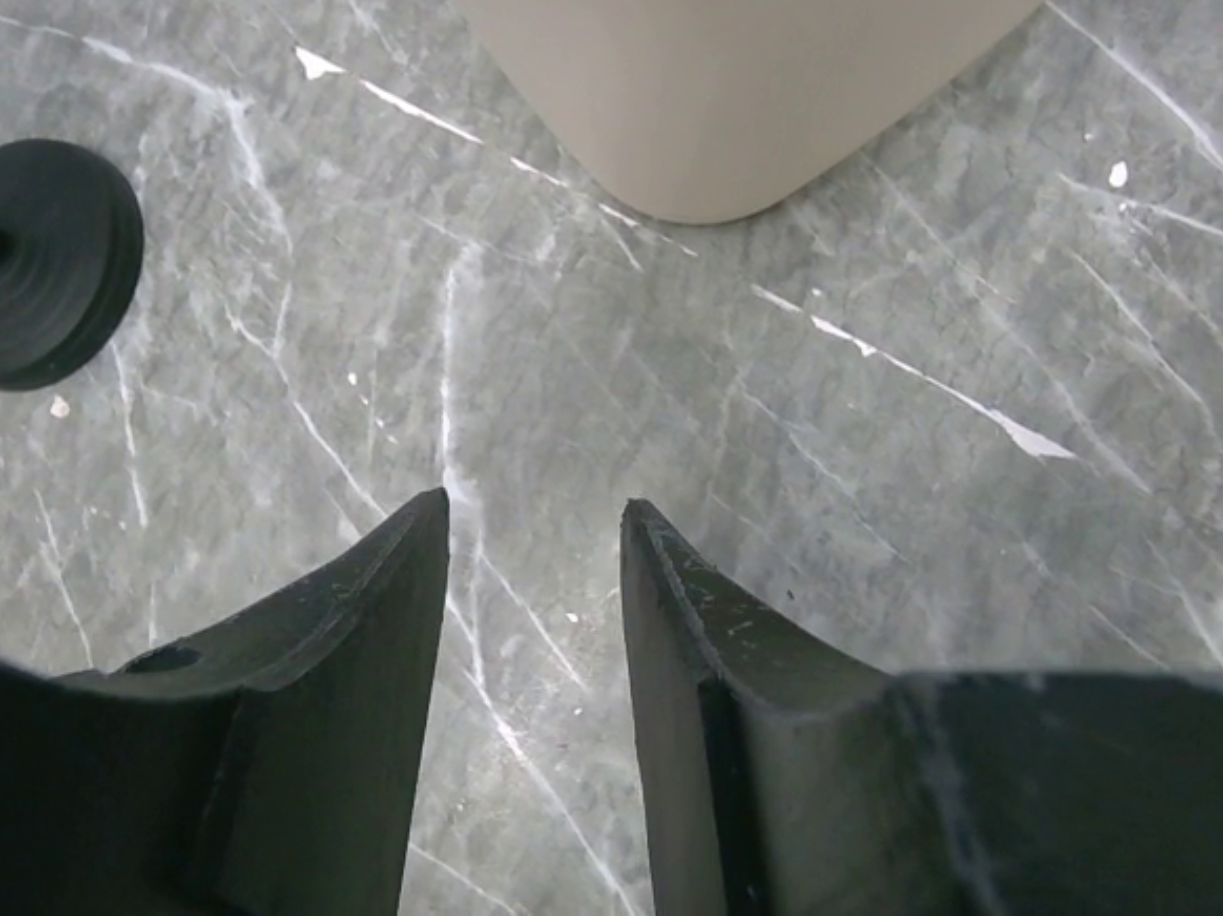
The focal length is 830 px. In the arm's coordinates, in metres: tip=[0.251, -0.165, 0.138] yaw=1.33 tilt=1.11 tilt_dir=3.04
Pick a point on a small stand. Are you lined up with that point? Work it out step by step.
Small stand: at (30, 255)
Where the gripper would land, going straight down: (650, 552)
Offset right in the image: about -0.251 m
Offset up in the image: about 0.117 m
Image right, in the arm's axes = (cos(yaw), sin(yaw)) = (cos(1.33), sin(1.33)) = (0.238, 0.971)
Image up, in the arm's axes = (-sin(yaw), cos(yaw)) = (-0.971, 0.238)
Move = offset right * image right + offset up * image up = -0.251 * (0.238, 0.971) + 0.117 * (-0.971, 0.238) = (-0.173, -0.216) m
New position = tip + move = (0.251, -0.165) + (-0.173, -0.216) = (0.078, -0.381) m
Length of the move = sqrt((-0.173)^2 + (-0.216)^2) = 0.277 m
Lined up (within 0.02 m)? 0.277 >= 0.02, so no
